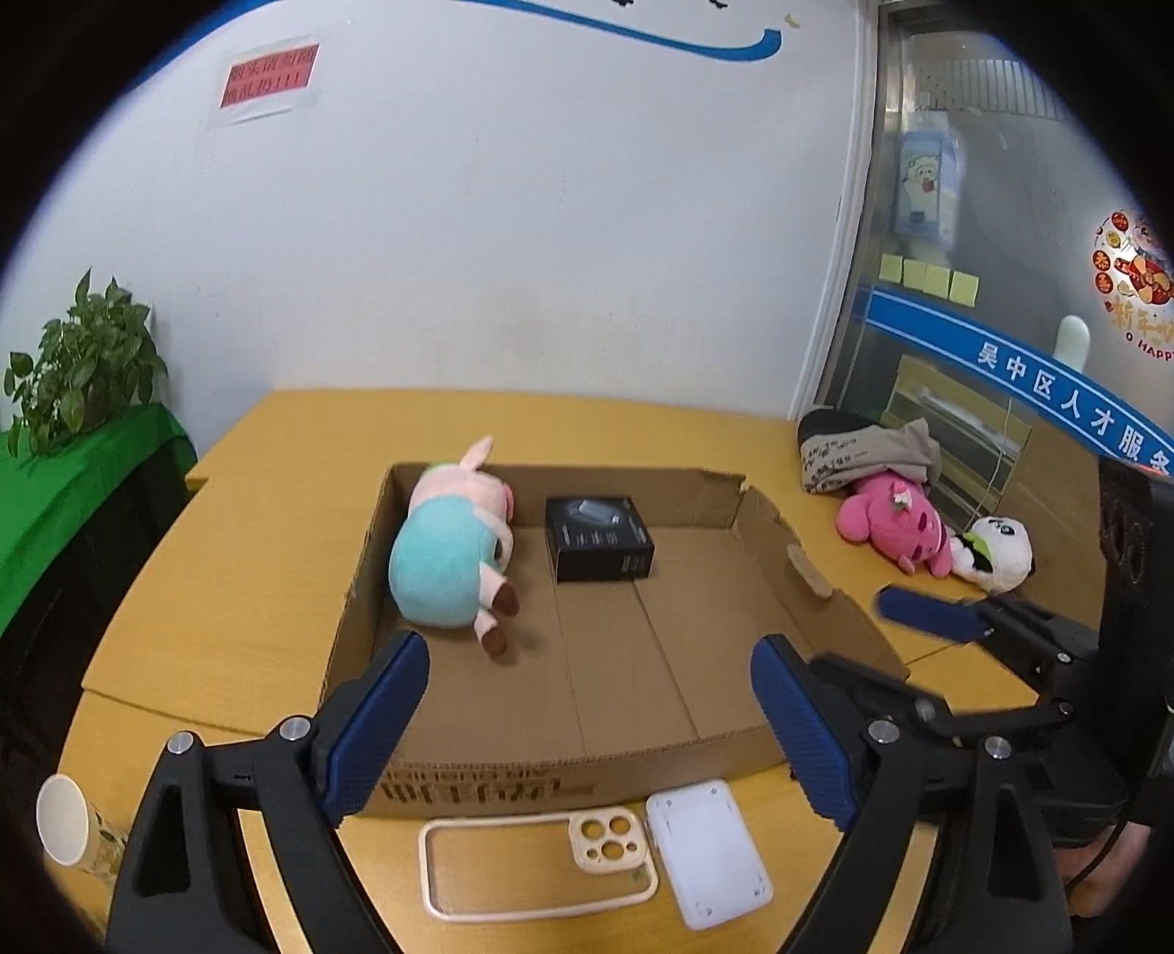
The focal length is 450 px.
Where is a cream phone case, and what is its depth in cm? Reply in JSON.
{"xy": [536, 867], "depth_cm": 22.0}
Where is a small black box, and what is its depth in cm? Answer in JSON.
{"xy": [599, 536], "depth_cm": 46.2}
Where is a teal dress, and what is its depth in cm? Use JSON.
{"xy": [448, 544], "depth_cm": 33.9}
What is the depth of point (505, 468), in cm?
49.7
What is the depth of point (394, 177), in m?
0.642
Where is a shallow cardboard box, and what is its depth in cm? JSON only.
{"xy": [778, 544], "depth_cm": 50.1}
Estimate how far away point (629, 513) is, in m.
0.506
